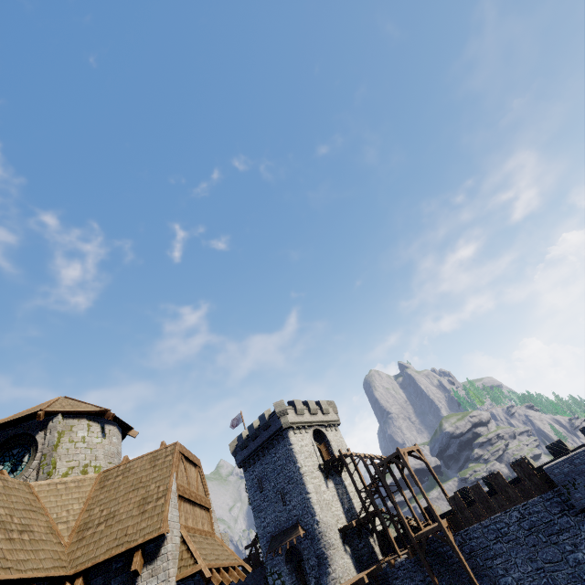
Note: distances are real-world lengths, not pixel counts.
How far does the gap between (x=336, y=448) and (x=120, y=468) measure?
31.6 metres

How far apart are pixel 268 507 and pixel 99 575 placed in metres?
30.1

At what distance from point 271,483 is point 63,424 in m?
28.3

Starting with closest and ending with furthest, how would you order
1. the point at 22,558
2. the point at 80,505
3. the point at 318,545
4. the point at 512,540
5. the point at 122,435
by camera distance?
the point at 22,558, the point at 80,505, the point at 122,435, the point at 512,540, the point at 318,545

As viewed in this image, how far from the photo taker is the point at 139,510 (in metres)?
9.30

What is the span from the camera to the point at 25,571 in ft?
22.5

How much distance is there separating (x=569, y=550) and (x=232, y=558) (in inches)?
895

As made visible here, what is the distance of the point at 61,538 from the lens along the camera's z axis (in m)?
8.84

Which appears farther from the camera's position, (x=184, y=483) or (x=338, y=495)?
(x=338, y=495)

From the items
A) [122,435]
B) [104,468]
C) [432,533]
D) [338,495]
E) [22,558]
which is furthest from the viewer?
[338,495]

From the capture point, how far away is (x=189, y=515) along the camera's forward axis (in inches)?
429

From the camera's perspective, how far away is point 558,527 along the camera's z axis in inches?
781

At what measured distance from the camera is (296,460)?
3225 cm

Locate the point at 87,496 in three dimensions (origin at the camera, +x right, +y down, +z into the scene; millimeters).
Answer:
(-7273, 7241, 10367)

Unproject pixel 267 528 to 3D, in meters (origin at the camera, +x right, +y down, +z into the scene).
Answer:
(-2.80, 26.33, 32.59)

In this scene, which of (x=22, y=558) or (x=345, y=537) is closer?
(x=22, y=558)

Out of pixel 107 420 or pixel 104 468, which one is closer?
pixel 104 468

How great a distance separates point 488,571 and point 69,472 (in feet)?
94.8

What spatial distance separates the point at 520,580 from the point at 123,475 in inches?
1088

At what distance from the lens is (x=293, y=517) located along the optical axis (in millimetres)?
30562

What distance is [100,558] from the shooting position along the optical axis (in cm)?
816

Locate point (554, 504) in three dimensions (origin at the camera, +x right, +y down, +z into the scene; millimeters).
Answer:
(18144, 14661, 20266)

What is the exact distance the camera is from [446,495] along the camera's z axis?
2702cm
